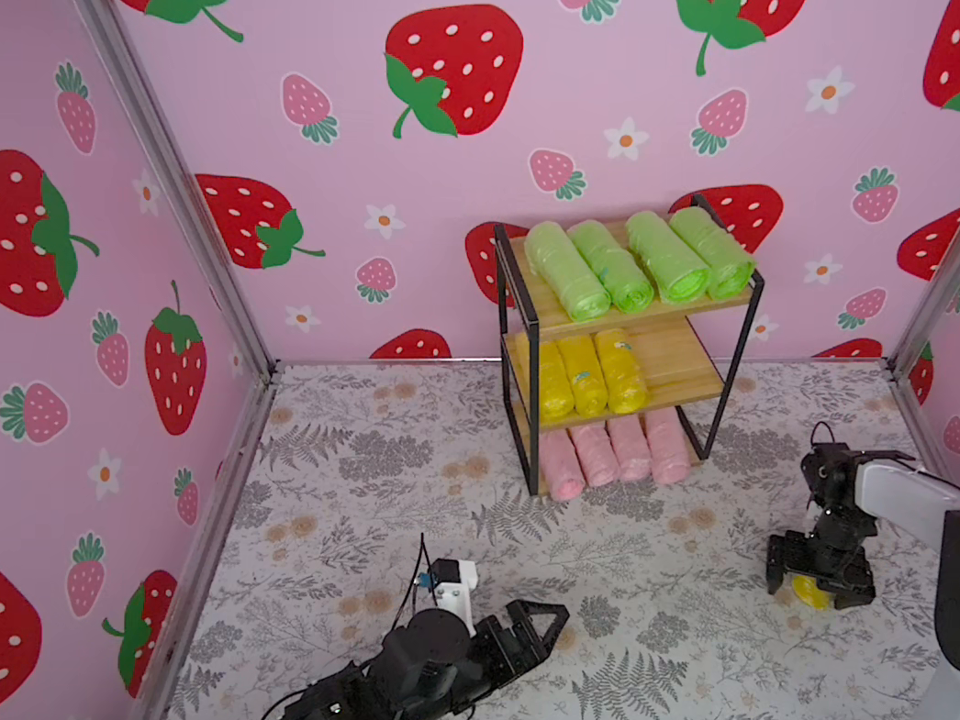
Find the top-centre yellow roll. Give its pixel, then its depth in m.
(589, 387), 0.902 m
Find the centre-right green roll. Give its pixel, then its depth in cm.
(729, 271), 80.3 cm
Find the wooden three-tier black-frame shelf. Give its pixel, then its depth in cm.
(691, 347), 102.9 cm
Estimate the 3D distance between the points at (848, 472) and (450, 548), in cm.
55.6
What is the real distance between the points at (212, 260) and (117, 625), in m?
0.552
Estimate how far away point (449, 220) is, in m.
1.058
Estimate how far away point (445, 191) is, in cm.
100.5
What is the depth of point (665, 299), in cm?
81.1
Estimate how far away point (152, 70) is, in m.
0.865
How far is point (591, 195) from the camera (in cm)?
102.4
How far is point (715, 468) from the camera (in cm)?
109.2
